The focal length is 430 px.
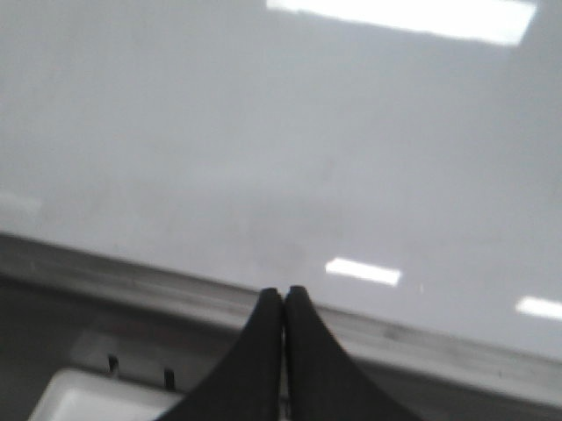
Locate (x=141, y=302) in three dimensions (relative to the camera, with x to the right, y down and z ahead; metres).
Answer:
(-0.065, 0.046, 0.198)

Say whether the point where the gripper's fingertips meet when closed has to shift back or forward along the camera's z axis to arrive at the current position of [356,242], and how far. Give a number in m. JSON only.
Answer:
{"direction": "forward", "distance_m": 0.082}

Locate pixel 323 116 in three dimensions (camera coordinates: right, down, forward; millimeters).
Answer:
(19, -40, 203)

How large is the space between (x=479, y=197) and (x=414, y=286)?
0.165ft

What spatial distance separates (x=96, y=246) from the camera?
0.206 meters

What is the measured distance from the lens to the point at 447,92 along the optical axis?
200 mm

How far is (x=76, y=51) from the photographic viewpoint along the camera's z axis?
212mm

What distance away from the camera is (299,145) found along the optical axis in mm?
203

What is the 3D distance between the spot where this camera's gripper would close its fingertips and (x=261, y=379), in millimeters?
46

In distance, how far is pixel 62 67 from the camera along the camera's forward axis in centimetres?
21.2

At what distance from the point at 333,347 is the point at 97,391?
0.288m

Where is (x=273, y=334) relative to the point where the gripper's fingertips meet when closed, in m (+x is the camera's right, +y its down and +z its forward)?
(-0.003, -0.005, -0.030)

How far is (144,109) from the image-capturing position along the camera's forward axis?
20.9 cm

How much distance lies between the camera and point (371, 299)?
0.197 meters

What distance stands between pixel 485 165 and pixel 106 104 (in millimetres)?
181

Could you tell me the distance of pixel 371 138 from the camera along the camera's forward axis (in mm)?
201

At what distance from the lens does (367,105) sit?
20.2 centimetres

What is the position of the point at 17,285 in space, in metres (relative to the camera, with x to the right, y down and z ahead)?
(-0.132, 0.042, 0.214)

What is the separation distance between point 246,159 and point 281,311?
0.387ft

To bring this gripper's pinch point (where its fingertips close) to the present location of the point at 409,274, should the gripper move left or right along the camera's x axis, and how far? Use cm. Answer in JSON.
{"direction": "right", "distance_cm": 5.6}

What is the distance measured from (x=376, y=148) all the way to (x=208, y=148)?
0.079m

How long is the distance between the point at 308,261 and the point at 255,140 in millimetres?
62
